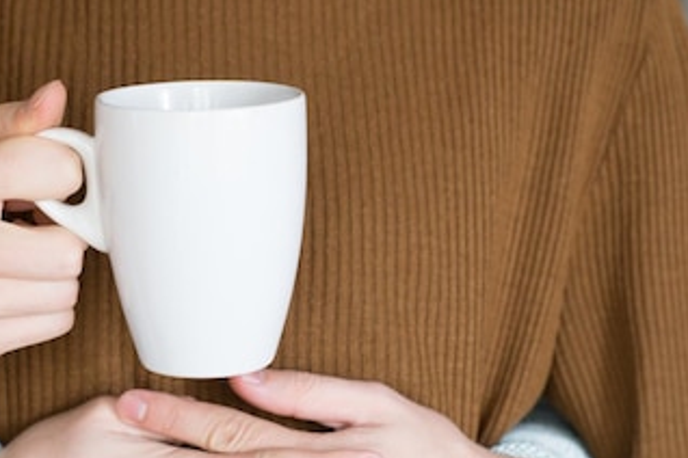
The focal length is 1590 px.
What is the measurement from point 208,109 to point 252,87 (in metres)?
0.03

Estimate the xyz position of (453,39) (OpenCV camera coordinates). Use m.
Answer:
(0.06, -0.11, 0.91)

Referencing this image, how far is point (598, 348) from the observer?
3.13ft

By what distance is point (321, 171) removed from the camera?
864mm

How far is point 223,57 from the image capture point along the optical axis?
0.87 m

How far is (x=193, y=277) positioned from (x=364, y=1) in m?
0.28

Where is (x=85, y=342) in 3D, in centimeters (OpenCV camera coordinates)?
(-14, 6, 83)

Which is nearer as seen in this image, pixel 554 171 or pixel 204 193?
pixel 204 193

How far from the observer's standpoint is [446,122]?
35.0 inches

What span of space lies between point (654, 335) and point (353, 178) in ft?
0.68

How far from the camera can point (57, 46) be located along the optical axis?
867 millimetres

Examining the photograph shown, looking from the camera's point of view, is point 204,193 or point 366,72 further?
point 366,72

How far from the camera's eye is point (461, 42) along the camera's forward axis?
91cm

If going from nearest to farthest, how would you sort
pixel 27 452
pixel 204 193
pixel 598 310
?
pixel 204 193 < pixel 27 452 < pixel 598 310

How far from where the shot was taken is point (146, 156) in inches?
25.6

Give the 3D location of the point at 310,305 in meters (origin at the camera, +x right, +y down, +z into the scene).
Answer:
(-0.02, 0.04, 0.85)

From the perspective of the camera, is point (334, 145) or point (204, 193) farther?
point (334, 145)

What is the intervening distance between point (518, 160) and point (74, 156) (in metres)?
0.31

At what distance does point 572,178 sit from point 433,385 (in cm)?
15

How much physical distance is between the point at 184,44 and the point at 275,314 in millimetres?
213

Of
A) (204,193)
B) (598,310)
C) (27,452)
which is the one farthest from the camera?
(598,310)

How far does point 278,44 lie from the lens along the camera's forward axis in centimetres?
88

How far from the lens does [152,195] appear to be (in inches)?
25.9
